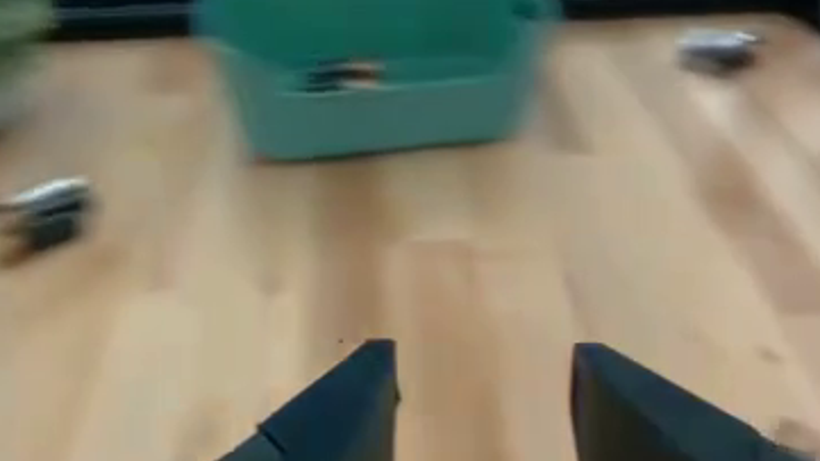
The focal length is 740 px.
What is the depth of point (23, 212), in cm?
39.1
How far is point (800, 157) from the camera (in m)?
0.455
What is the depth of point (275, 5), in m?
0.508
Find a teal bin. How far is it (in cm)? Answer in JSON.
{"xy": [439, 14], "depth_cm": 53.8}
